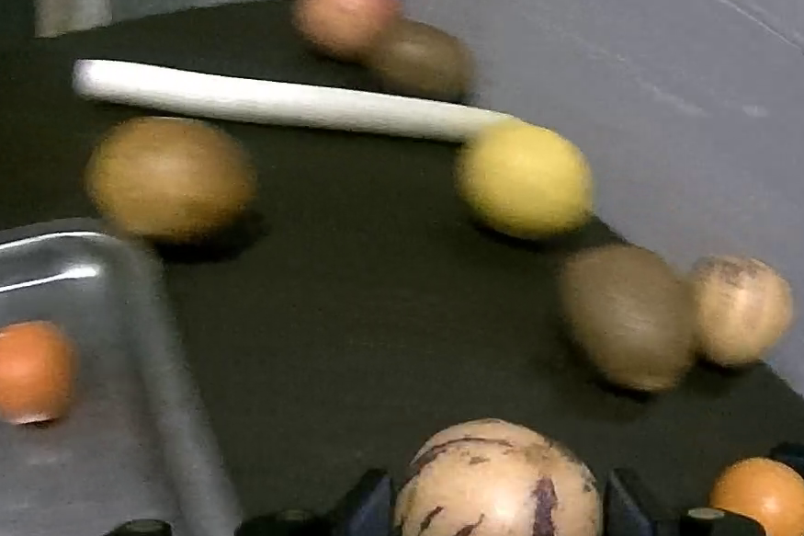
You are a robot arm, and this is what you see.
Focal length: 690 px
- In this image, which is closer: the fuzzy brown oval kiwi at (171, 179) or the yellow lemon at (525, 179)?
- Pretty sure it's the fuzzy brown oval kiwi.
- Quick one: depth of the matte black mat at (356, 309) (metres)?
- 0.282 metres.
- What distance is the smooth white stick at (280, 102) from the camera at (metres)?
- Its depth is about 0.338 metres.
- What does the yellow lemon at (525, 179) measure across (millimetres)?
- Maybe 69 millimetres.
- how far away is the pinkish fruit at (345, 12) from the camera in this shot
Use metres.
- About 0.391 metres.
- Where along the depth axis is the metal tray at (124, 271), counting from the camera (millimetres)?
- Maybe 237 millimetres.
